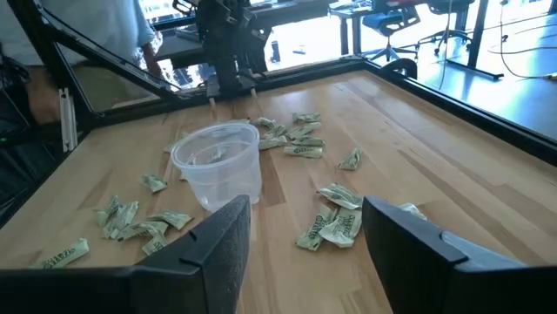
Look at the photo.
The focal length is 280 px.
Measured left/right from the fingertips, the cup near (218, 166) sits 79 mm left.
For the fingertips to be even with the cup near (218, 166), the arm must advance 179 mm.
